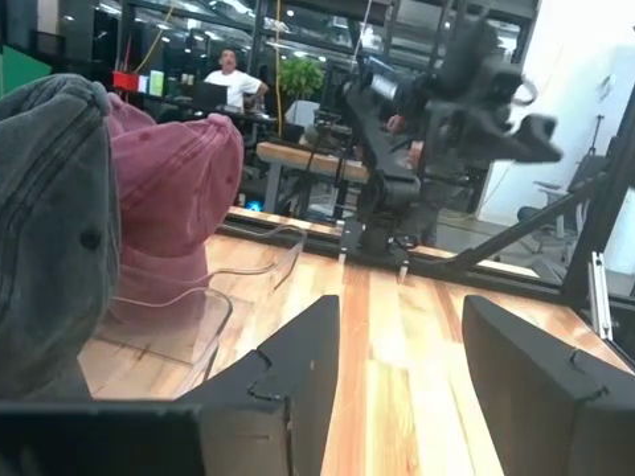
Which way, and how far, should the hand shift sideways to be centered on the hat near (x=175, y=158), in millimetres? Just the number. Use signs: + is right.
-169

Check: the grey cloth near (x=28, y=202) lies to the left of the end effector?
Yes.

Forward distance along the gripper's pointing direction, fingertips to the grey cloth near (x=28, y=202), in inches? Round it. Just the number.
4

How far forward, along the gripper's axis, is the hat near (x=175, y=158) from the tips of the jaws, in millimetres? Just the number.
261

